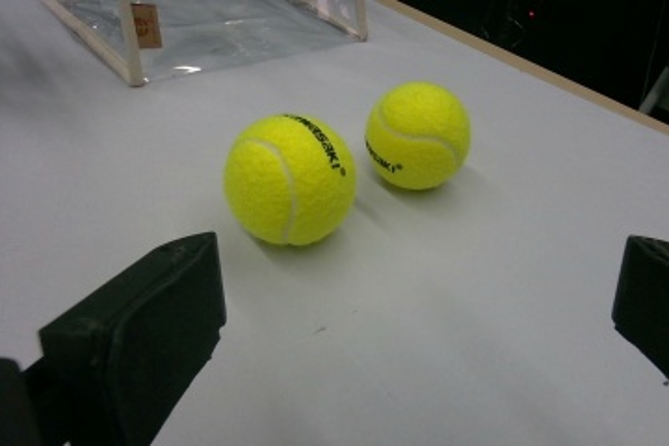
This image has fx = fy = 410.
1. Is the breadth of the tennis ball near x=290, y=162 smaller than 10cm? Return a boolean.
True
